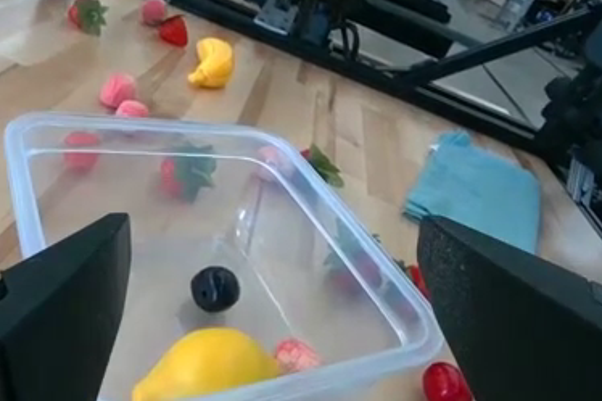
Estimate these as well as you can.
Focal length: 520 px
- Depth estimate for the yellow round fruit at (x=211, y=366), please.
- 20.4 centimetres
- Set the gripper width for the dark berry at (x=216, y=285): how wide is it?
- 2.7 centimetres
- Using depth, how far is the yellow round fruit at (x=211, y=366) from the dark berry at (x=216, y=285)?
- 8.4 centimetres
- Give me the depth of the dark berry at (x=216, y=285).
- 28.8 centimetres
